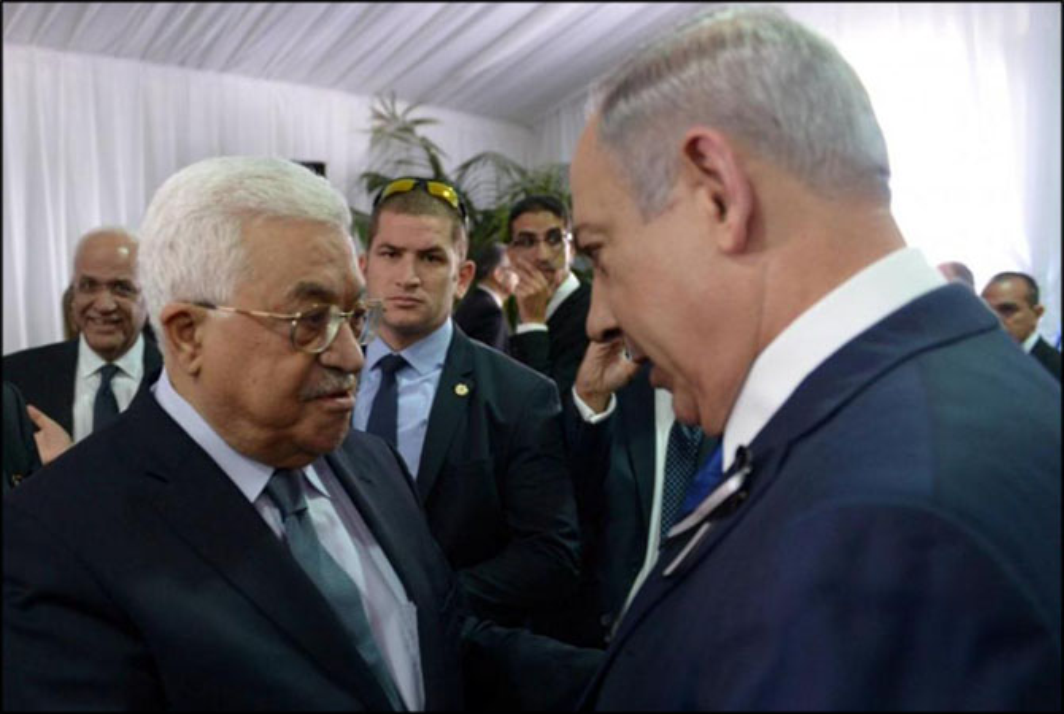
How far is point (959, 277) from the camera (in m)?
2.703
